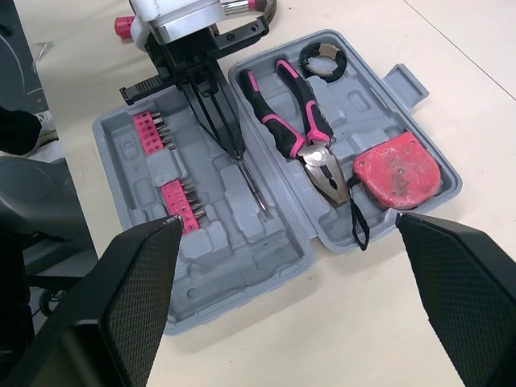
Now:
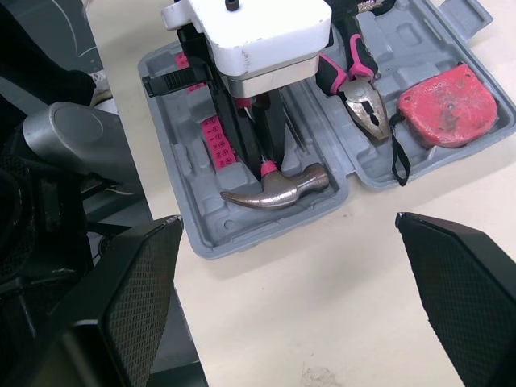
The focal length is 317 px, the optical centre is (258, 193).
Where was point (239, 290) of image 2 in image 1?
[206, 367]
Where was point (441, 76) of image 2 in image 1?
[390, 142]
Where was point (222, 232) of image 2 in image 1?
[185, 302]
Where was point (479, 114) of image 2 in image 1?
[425, 178]
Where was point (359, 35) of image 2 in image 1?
[314, 101]
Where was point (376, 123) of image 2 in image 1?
[335, 187]
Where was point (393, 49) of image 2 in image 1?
[346, 115]
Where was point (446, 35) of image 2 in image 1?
[391, 103]
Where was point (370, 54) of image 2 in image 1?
[325, 119]
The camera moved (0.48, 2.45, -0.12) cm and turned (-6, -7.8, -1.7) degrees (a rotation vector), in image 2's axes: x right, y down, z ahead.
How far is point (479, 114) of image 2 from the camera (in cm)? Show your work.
Match in image 1: (425, 178)
Lens distortion: small
With the camera's turn undone = (425, 178) rotated by (6, 7.8, 1.7) degrees = (488, 148)
Parallax in y = 148 − 114 = 34 px
Pixels from centre = 148 − 193 = -45 px
Depth = (focal length × move down − pixels from centre × move ahead) ÷ parallax = (317 × 2.45 − (-45) × (-0.12)) ÷ 34 = (776.65 − 5.4) ÷ 34 = 771.25 ÷ 34 = 22.7 cm
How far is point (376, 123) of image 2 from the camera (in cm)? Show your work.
Match in image 1: (335, 187)
Lens distortion: small
With the camera's turn undone = (335, 187) rotated by (6, 7.8, 1.7) degrees = (384, 156)
Parallax in y = 156 − 123 = 33 px
Pixels from centre = 156 − 193 = -37 px
Depth = (focal length × move down − pixels from centre × move ahead) ÷ parallax = (317 × 2.45 − (-37) × (-0.12)) ÷ 33 = (776.65 − 4.44) ÷ 33 = 772.21 ÷ 33 = 23.4 cm
